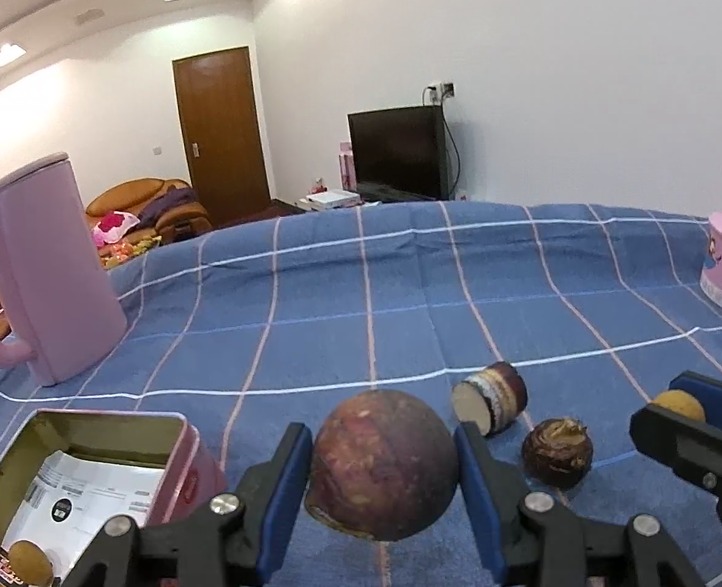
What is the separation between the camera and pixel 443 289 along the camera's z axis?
337mm

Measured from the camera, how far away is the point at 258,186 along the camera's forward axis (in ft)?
13.839

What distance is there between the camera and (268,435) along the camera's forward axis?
20.6 cm

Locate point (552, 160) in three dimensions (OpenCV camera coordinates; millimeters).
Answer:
(669, -497, 1156)

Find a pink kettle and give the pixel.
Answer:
(33, 272)

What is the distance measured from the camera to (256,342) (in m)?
0.302

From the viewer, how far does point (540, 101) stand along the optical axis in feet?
3.617

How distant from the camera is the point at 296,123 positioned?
10.442ft

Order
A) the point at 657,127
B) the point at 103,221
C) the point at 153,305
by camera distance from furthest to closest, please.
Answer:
1. the point at 103,221
2. the point at 657,127
3. the point at 153,305

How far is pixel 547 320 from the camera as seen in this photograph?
0.922 feet

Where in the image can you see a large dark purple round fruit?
(383,466)

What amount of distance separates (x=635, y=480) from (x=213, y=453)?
0.238m

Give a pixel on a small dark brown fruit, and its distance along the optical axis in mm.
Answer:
(556,453), 145 mm

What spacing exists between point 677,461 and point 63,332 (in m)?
0.444

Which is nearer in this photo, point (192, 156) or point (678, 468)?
point (678, 468)

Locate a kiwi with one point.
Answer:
(31, 561)

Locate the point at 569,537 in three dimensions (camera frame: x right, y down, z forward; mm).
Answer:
(43, 49, 56)

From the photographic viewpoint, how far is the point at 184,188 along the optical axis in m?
3.232

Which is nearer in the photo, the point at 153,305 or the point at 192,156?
the point at 153,305

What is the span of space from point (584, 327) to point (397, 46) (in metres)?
1.929

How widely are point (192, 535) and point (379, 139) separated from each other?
6.457 ft
